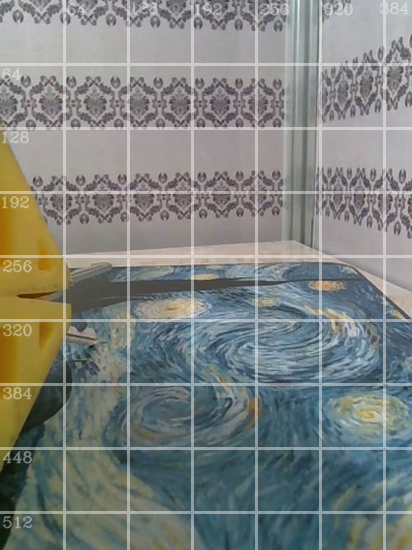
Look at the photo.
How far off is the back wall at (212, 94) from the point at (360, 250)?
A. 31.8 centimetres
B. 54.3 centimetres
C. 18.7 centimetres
A
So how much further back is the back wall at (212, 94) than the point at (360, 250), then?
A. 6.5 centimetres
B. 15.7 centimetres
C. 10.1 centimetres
C
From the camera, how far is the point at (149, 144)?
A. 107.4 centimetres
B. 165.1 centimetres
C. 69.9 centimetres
C
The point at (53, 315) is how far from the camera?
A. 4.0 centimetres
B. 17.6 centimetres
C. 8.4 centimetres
C
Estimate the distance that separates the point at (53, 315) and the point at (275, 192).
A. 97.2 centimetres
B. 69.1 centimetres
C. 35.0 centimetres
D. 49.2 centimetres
B
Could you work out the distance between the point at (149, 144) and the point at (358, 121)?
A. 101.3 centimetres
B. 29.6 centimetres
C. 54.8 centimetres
B
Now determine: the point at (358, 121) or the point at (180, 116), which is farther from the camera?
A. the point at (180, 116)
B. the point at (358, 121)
A
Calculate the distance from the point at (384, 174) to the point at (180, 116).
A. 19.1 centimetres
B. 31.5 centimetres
B
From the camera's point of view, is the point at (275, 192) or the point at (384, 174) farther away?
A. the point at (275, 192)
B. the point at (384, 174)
A
